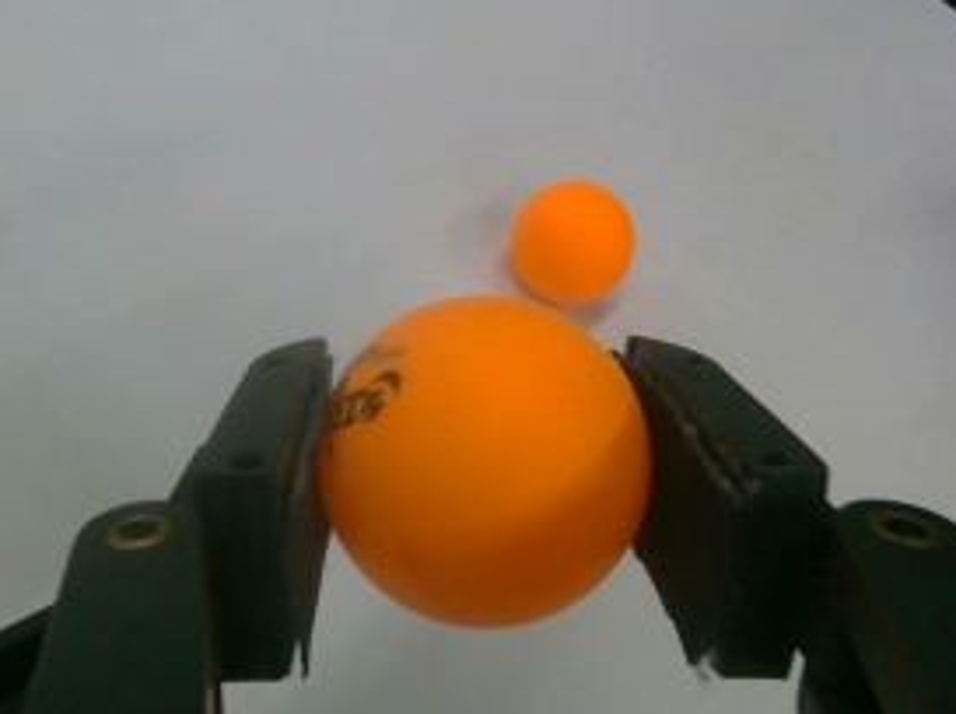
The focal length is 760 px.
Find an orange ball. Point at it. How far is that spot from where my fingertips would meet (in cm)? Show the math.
Where the fingertips would meet: pixel (468, 404), depth ≈ 11.4 cm
Orange ball: pixel (485, 460), depth ≈ 6.8 cm
Forward = object depth - fingertip depth = 6.8 - 11.4 = -4.6 cm
Right of the fingertips ≈ -0.2 cm
Down from the fingertips ≈ 0.2 cm
Straight-line distance = sqrt(forward^2 + right^2 + down^2) = sqrt((-4.6)^2 + (-0.2)^2 + 0.2^2) = 4.6 cm
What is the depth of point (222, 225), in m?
0.240
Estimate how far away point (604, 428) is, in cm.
7.3
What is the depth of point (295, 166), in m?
0.260
